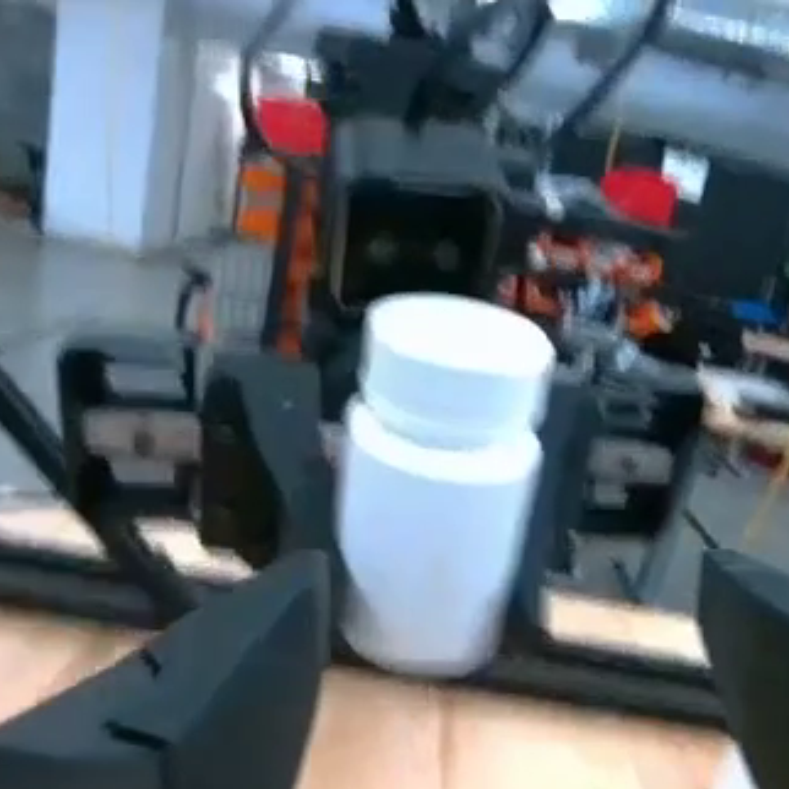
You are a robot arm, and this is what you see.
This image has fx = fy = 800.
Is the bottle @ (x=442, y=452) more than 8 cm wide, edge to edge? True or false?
false
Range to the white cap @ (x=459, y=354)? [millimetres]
about 145 mm
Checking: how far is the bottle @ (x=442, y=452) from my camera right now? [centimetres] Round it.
about 15 cm
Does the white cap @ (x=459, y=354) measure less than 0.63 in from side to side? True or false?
false
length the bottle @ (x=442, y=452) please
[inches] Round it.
about 3 in
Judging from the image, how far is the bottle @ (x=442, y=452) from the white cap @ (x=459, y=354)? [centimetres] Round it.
about 2 cm
